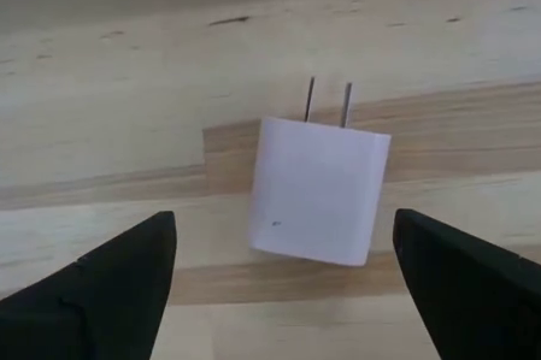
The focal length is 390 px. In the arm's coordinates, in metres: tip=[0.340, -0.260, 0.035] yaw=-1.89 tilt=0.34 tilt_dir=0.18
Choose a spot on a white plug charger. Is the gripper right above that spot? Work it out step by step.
White plug charger: at (318, 192)
Where the gripper would land: (296, 211)
Gap right in the image ≈ 0.007 m
Gap up in the image ≈ 0.007 m
Image right, in the arm's axes = (cos(yaw), sin(yaw)) = (cos(-1.89), sin(-1.89)) = (-0.314, -0.949)
Image up, in the arm's axes = (-sin(yaw), cos(yaw)) = (0.949, -0.314)
Move = gap right × image right + gap up × image up = 0.007 × (-0.314, -0.949) + 0.007 × (0.949, -0.314) = (0.004, -0.009) m
Target = tip + move = (0.340, -0.260) + (0.004, -0.009) = (0.344, -0.269) m
Length of the move = √(0.004² + (-0.009)²) = 0.010 m
Lined up (within 0.02 m)? 0.010 < 0.02, so yes
